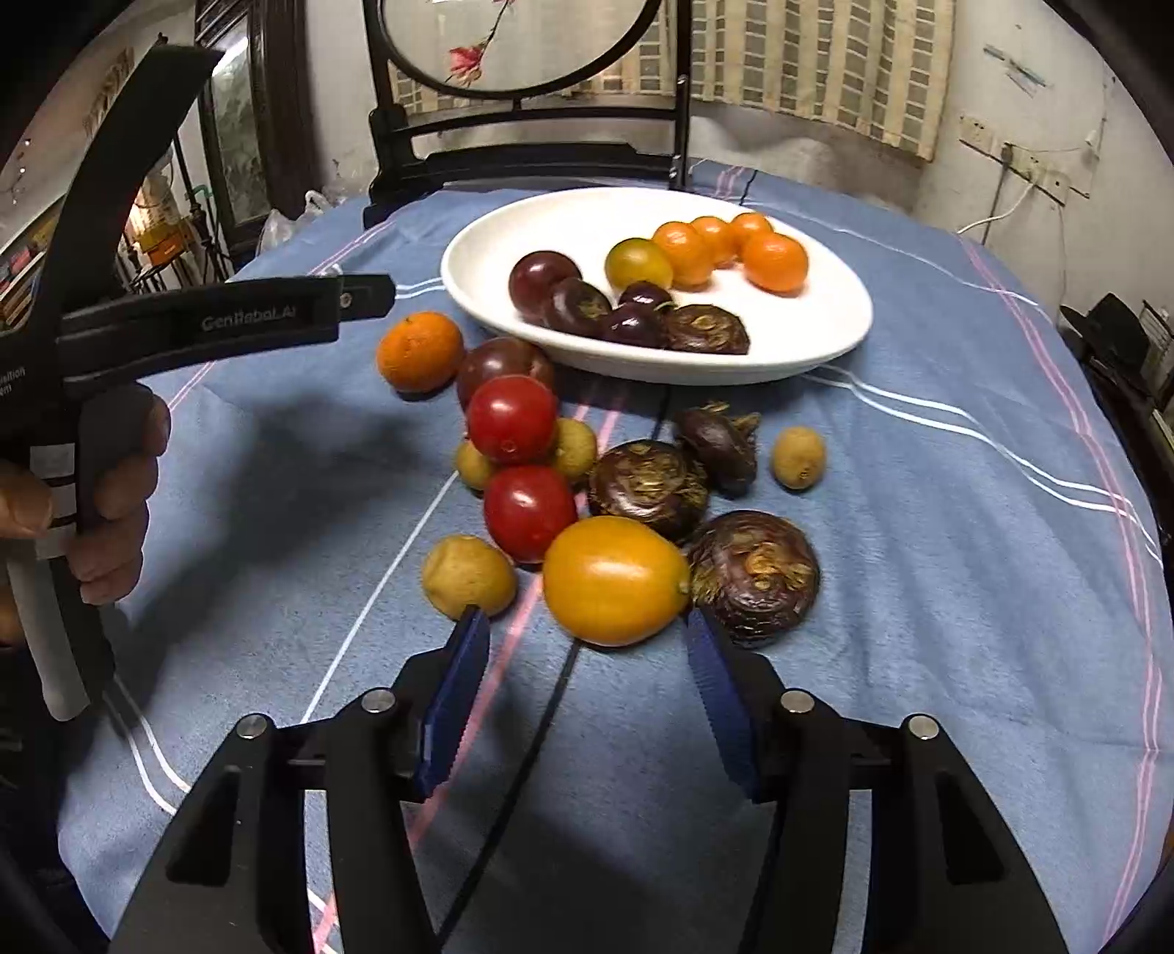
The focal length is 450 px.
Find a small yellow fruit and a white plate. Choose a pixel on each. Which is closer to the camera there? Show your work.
Small yellow fruit: at (613, 577), depth ≈ 11.3 cm
White plate: at (797, 332), depth ≈ 22.5 cm
Comparison: 11.3 < 22.5
Answer: small yellow fruit
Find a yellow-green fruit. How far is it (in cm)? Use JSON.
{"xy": [800, 455], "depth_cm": 15.5}
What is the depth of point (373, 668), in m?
0.13
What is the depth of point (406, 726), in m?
0.07
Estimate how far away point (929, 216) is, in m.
0.68
